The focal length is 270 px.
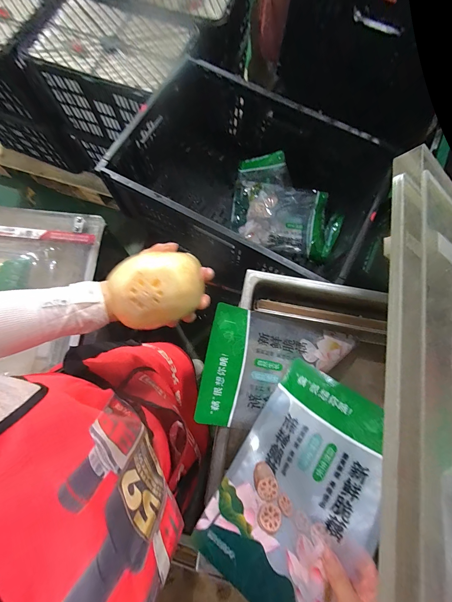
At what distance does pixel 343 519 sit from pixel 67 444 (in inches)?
14.02

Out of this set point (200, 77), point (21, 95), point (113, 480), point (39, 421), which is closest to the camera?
point (39, 421)

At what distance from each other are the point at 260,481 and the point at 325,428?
0.414 feet

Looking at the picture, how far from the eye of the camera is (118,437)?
26.3 centimetres

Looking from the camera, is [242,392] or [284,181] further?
[284,181]

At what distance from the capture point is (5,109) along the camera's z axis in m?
1.09

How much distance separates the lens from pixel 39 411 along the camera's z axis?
0.20 meters

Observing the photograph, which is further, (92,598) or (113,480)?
(113,480)

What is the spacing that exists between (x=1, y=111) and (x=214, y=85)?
1.00 m

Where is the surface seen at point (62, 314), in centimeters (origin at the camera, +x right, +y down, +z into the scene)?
(-20.9, 1.8, 35.2)

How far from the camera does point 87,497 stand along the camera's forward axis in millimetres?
195

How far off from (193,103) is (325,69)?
34.2 centimetres

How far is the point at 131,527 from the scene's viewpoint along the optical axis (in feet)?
0.71

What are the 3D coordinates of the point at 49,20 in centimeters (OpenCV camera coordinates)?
(-56.7, -90.4, 88.2)

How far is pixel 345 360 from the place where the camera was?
52.9 centimetres

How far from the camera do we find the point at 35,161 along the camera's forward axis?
137.3cm

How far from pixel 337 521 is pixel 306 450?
0.284 ft

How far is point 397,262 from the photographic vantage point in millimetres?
202

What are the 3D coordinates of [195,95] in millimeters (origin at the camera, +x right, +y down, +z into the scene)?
(-80, -536, 714)

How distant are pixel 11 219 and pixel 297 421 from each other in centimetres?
86.1

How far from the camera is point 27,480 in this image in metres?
0.17

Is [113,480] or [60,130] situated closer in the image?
[113,480]

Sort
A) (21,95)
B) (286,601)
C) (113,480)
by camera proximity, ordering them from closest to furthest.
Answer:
1. (113,480)
2. (286,601)
3. (21,95)
